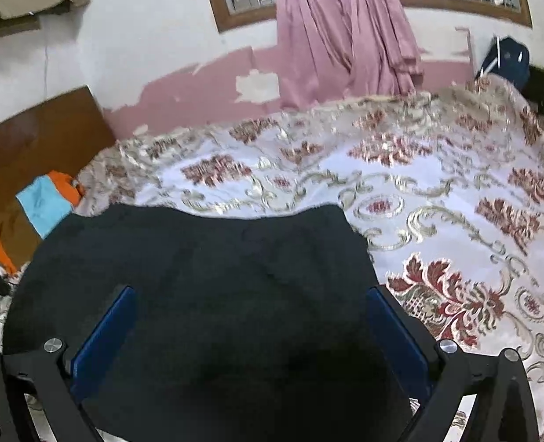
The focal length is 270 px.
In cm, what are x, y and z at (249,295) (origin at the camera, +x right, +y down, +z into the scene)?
(-2.2, 7.3, 25.8)

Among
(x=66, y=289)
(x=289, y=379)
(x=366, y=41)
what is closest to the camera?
(x=289, y=379)

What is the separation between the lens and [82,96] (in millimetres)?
1151

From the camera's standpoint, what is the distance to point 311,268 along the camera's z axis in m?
0.27

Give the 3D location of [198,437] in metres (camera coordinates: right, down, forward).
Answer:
(-0.053, 0.175, 0.159)

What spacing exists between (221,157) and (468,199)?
1.987 feet

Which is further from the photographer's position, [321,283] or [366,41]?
[366,41]

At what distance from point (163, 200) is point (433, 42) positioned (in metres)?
1.33

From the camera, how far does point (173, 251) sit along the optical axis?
11.07 inches

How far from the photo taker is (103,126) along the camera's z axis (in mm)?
1318

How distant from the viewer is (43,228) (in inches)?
28.57

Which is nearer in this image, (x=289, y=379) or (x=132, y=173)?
(x=289, y=379)

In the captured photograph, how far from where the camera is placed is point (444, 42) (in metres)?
0.88

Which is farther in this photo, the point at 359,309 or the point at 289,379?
the point at 359,309

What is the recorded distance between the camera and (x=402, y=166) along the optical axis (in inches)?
18.88

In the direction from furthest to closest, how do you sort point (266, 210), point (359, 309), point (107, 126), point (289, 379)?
point (107, 126), point (266, 210), point (359, 309), point (289, 379)

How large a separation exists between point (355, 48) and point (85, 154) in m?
1.44

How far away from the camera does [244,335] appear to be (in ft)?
0.74

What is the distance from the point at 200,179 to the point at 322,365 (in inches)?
21.34

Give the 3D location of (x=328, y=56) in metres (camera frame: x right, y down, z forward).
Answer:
(0.264, -0.713, 1.013)

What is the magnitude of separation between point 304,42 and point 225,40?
1.251 feet

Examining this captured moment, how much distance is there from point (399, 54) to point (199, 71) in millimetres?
968

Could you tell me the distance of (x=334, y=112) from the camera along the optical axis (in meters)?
0.97
